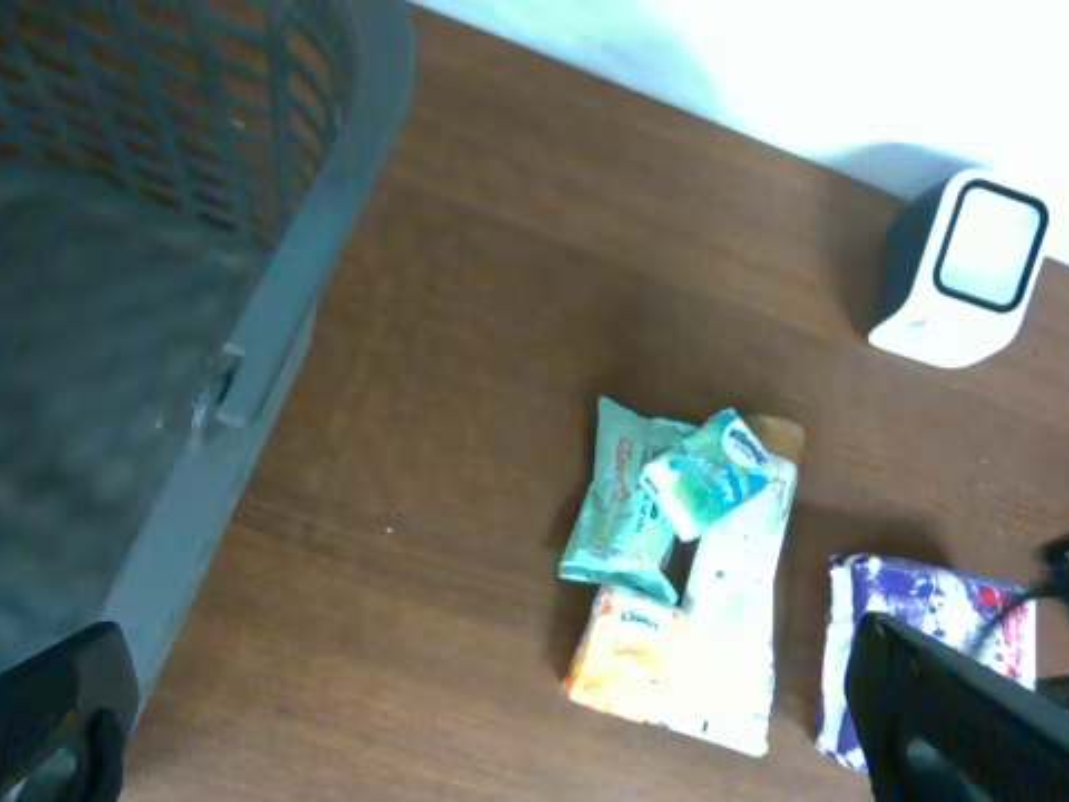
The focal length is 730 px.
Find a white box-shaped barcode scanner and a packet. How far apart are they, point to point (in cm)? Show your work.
White box-shaped barcode scanner: pixel (967, 232), depth ≈ 51.1 cm
Packet: pixel (620, 542), depth ≈ 46.0 cm
Difference across the image ≈ 33.2 cm
Depth difference = 51.1 - 46.0 = 5.1 cm
Distance = √(difference across the image² + depth difference²) = √(33.2² + 5.1²) = 33.6 cm
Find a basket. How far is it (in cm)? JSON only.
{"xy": [81, 168], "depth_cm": 44.2}
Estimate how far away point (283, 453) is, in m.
0.470
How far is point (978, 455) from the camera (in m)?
0.566
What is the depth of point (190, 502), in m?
0.204
